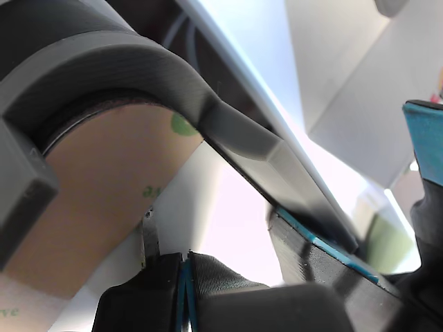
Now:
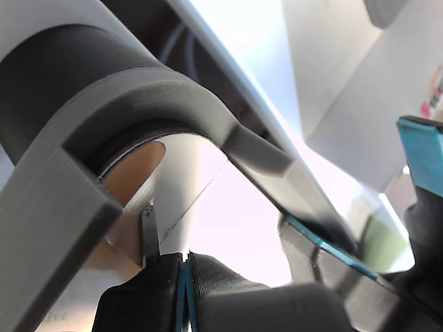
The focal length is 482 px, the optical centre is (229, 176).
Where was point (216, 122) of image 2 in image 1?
[190, 95]
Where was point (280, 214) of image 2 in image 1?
[269, 204]
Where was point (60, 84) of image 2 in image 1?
[14, 51]
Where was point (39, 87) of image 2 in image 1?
out of view
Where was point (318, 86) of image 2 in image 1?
[321, 74]
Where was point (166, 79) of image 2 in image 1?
[128, 41]
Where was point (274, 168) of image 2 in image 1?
[256, 149]
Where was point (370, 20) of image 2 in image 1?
[377, 7]
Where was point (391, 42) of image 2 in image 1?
[399, 31]
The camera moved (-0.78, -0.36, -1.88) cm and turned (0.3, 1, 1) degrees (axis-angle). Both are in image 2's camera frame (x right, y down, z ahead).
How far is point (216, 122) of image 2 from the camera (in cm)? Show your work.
Match in image 1: (190, 95)
Lens distortion: small
Corrected for the turn = (190, 95) rotated by (-0.3, -1, -1) degrees = (180, 98)
Shift in x = 180 - 216 = -36 px
Pixels from centre = 180 - 229 = -49 px
Depth = (focal length * move right - pixels from centre * move ahead) / shift = (482 * (-0.78) - (-49) * (-1.88)) / (-36) = (-375.96 - 92.12) / (-36) = -468.08 / (-36) = 13.0 cm
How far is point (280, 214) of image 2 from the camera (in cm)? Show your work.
Match in image 1: (269, 204)
Lens distortion: small
Corrected for the turn = (269, 204) rotated by (-0.3, -1, -1) degrees = (261, 206)
Shift in x = 261 - 280 = -19 px
Pixels from centre = 261 - 229 = 32 px
Depth = (focal length * move right - pixels from centre * move ahead) / shift = (482 * (-0.78) - 32 * (-1.88)) / (-19) = (-375.96 - (-60.16)) / (-19) = -315.8 / (-19) = 16.6 cm
